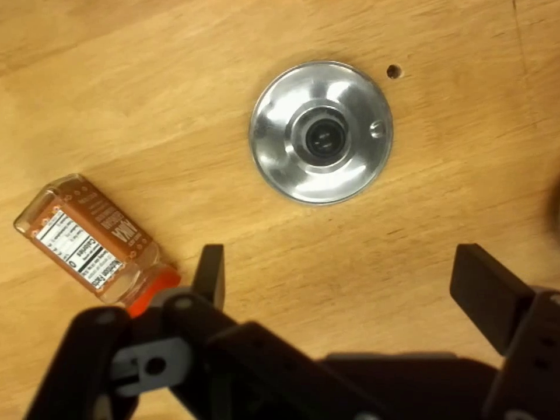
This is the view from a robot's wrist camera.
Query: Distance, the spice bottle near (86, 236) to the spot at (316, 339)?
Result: ~19.2 centimetres
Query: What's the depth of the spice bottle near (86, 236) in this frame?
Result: ~27.1 centimetres
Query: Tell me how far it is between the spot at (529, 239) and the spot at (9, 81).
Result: ~38.7 centimetres
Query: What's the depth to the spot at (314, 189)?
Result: ~29.3 centimetres
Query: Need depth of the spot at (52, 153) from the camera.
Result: ~30.4 centimetres
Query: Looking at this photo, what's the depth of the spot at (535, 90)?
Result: ~29.0 centimetres
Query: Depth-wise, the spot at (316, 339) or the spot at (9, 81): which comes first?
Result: The spot at (9, 81)
